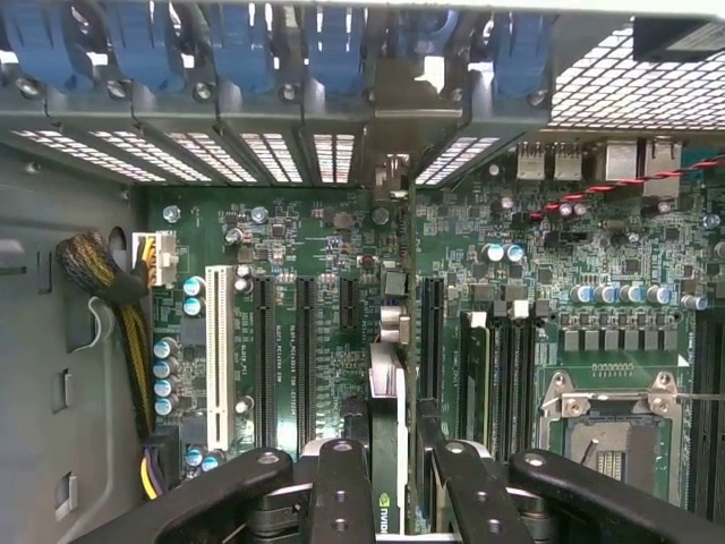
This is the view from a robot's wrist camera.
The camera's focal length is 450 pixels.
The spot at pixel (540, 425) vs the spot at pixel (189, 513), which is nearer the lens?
The spot at pixel (189, 513)
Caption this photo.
A black robotic gripper works inside an open desktop computer case.
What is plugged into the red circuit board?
The circuit board is green, not red; an expansion card is at its slots.
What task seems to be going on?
Installing or removing an expansion card
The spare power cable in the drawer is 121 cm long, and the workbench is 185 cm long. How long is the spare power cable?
121 cm
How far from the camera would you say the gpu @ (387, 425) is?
13.0 centimetres
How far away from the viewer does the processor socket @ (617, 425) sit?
22.6 centimetres
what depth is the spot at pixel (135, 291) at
16.1 centimetres
